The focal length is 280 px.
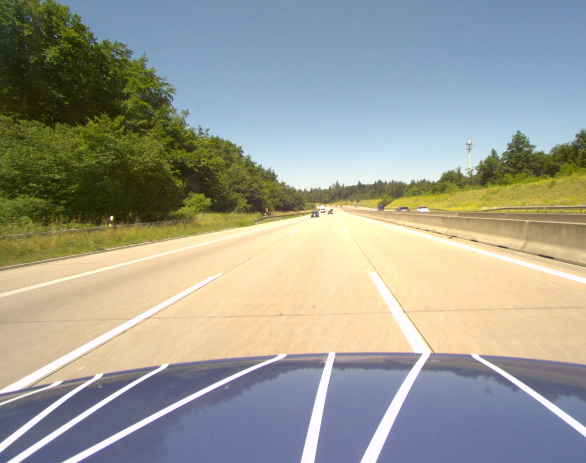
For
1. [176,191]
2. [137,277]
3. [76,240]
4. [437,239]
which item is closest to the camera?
[137,277]

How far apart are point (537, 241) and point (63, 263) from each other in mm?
16174

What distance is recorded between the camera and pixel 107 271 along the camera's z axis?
9.52 metres

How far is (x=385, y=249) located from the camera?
10.7 meters

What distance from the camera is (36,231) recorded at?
13970 millimetres

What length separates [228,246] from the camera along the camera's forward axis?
47.7 ft

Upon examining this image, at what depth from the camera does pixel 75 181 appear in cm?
1739

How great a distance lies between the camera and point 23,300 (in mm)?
6676

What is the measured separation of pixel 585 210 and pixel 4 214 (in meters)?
43.6

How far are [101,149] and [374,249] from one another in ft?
58.8

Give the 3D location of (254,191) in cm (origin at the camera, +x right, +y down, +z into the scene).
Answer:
(-645, -751, 5230)

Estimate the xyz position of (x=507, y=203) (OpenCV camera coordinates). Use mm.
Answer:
(37102, -4676, 42809)

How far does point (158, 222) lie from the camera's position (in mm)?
26085

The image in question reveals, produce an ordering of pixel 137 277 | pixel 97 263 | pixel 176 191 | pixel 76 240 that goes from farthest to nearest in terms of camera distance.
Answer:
pixel 176 191 → pixel 76 240 → pixel 97 263 → pixel 137 277

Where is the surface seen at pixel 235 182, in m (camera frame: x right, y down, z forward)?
(-9.38, -8.61, 49.38)

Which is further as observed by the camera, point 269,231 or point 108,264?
point 269,231

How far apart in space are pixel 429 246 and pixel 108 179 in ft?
64.1

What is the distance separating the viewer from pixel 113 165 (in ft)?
63.4

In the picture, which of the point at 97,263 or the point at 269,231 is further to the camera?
the point at 269,231

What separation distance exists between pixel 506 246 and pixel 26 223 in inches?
778

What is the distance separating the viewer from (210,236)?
69.3 feet

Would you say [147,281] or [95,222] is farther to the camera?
[95,222]

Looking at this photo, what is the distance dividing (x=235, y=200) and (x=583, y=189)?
50402 millimetres
